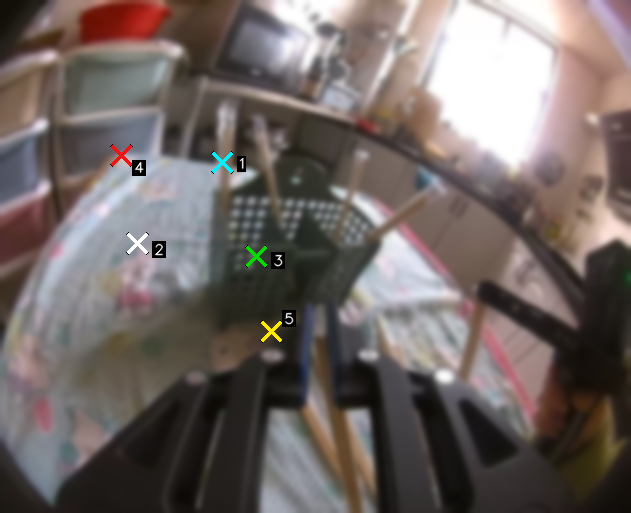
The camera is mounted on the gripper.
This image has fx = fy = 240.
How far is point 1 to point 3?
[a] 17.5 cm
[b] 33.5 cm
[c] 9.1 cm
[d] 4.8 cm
[c] 9.1 cm
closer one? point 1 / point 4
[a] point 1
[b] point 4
[a] point 1
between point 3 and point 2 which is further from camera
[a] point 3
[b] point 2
[b] point 2
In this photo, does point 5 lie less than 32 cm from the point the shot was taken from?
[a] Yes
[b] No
[a] Yes
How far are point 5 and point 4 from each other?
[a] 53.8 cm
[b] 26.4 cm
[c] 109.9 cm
[a] 53.8 cm
